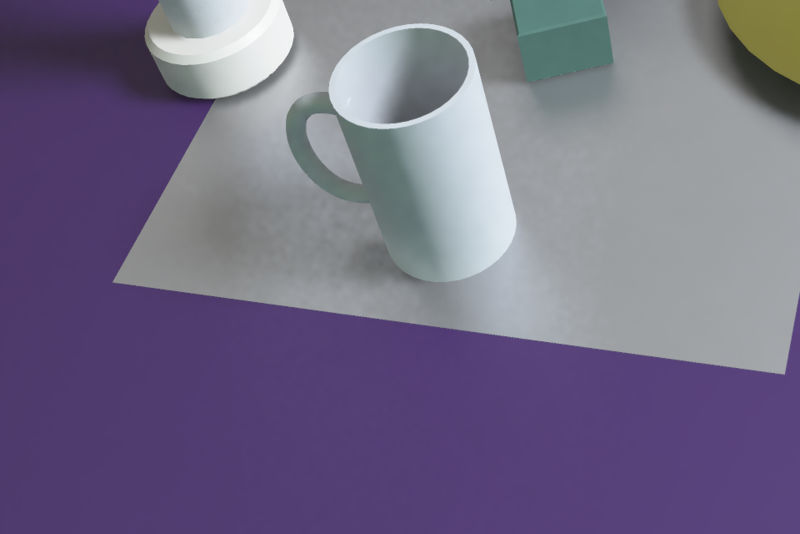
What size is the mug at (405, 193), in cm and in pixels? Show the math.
Actual span ≈ 12.2 cm
Opposite edges: (366, 38), (427, 280)
Apparent span = √((427 − 366)² + (280 − 38)²) = 250 px
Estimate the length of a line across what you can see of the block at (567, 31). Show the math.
Actual span ≈ 4.8 cm
Opposite edges: (519, 41), (608, 23)
Apparent span = √((608 − 519)² + (41 − 23)²) = 91 px
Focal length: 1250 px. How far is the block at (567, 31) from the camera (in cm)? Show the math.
Distance = focal length × actual span / apparent span = 1250 × 4.8 / 91 = 65.9 cm
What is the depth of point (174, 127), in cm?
74.0
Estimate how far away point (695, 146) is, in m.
0.63
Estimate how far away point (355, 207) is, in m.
0.66
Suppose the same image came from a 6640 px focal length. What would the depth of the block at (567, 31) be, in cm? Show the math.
Distance = focal length × actual span / apparent span = 6640 × 4.8 / 91 = 350.2 cm
